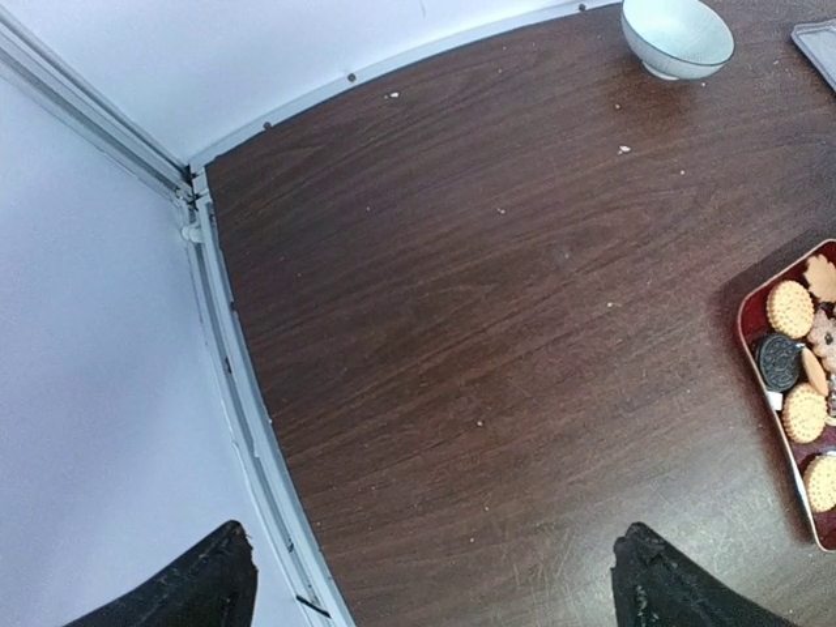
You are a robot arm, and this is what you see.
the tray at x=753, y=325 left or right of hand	right
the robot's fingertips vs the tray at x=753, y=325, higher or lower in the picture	lower
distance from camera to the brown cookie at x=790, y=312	0.272m
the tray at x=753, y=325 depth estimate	0.287m
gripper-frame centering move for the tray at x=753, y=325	0.257m to the right, 0.032m down
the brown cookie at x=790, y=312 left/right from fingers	0.290m to the right
